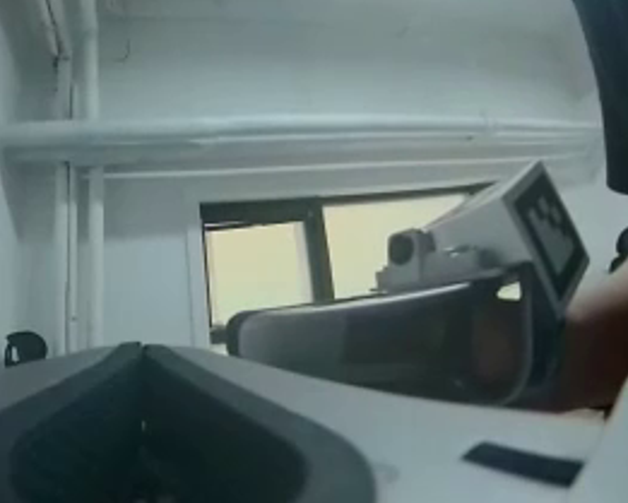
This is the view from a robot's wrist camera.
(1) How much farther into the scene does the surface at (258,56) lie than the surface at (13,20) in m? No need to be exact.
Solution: The surface at (258,56) is farther by 1.1m.
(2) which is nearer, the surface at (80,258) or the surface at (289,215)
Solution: The surface at (80,258), it seems.
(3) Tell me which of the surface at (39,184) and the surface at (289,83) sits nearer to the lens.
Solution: The surface at (39,184).
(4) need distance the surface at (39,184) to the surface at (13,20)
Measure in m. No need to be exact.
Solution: Close to 1.1m.
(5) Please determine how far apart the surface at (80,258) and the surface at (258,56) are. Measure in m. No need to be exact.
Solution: Straight line: 2.0m.
